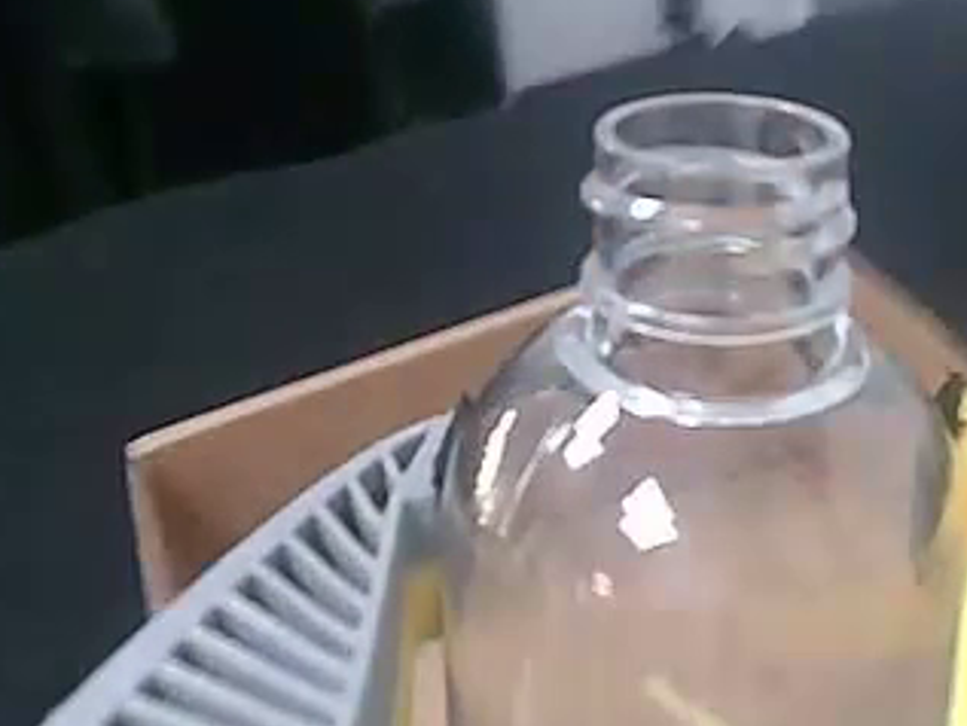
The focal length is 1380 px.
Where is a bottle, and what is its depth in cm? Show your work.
Position in the image: (706, 578)
Edges: (443, 523), (938, 523)
Size in pixels = 938 - 443 = 495 px
Actual size ≈ 4.0 cm
Distance from the camera = focal length × actual size / size in pixels = 1380 × 4.0 / 495 = 11.2 cm
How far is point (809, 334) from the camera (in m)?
0.109
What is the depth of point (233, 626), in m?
0.095
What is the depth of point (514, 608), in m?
0.107
